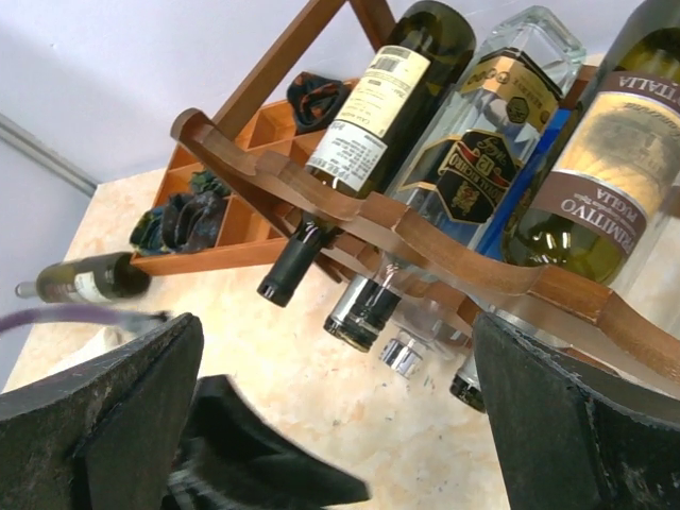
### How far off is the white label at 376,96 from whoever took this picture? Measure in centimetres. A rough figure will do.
About 38 centimetres.

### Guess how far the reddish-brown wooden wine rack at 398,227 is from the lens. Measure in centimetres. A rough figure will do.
About 22 centimetres.

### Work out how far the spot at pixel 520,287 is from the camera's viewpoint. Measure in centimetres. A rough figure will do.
About 19 centimetres.

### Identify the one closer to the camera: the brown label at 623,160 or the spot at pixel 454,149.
The brown label at 623,160.

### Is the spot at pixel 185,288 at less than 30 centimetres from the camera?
Nope.

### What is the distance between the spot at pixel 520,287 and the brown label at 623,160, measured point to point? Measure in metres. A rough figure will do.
About 0.12 metres.

